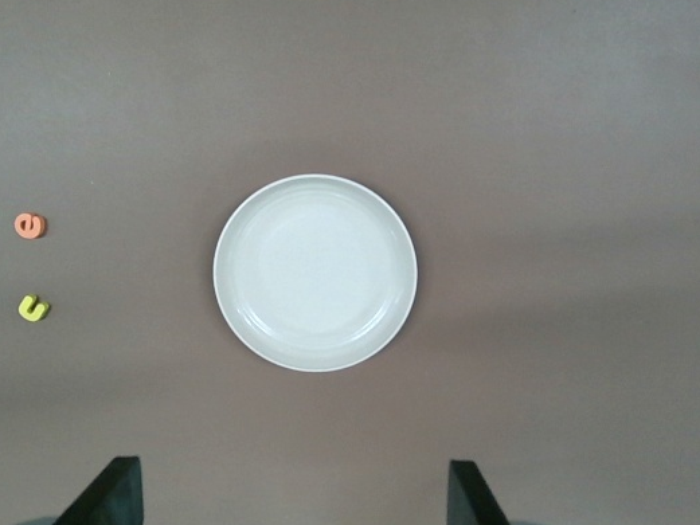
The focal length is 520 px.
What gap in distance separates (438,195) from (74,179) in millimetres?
357

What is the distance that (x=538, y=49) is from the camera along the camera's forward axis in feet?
1.612

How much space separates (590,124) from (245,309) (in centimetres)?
38.3

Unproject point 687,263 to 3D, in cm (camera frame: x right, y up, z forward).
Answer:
(34.6, -0.2, 54.0)

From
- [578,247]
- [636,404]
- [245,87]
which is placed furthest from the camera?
[636,404]

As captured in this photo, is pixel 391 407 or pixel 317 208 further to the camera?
pixel 391 407

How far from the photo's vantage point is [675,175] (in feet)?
1.708

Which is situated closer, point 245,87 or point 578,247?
point 245,87

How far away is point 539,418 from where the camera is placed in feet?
1.873

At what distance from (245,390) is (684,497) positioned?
520 mm

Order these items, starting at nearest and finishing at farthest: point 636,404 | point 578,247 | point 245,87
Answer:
1. point 245,87
2. point 578,247
3. point 636,404

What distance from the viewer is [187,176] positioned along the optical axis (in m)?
0.505

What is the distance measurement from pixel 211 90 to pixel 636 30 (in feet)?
1.301

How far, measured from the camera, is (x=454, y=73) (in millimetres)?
493

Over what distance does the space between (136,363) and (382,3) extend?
43.3 centimetres

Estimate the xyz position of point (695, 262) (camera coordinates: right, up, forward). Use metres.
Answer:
(0.354, 0.000, 0.540)

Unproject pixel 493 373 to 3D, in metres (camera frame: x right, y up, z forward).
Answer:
(0.154, -0.120, 0.558)

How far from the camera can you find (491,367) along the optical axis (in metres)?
0.556

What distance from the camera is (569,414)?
0.571m

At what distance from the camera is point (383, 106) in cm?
49.7

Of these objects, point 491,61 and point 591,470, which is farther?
point 591,470

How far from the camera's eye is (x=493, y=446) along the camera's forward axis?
1.891 ft

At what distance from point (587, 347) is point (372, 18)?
0.396 m
